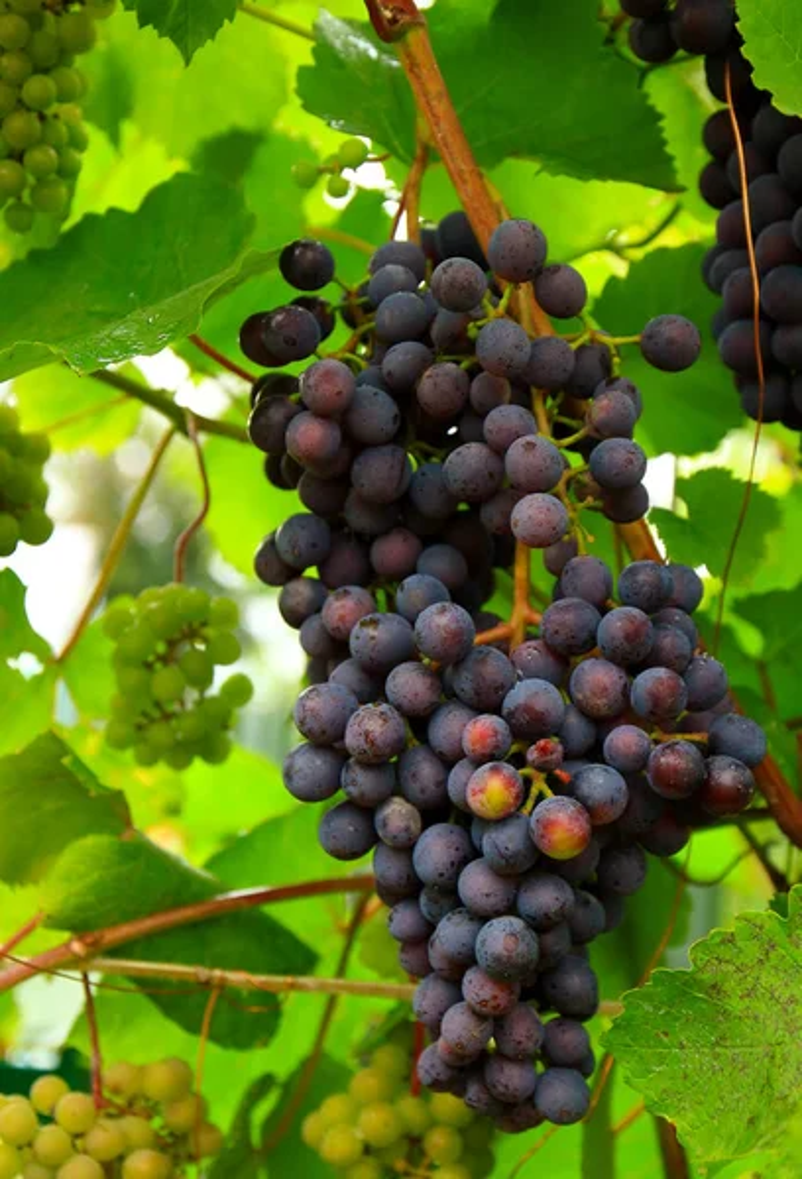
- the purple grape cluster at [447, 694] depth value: 59.4 cm
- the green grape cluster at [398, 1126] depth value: 69.0 cm
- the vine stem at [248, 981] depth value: 70.6 cm
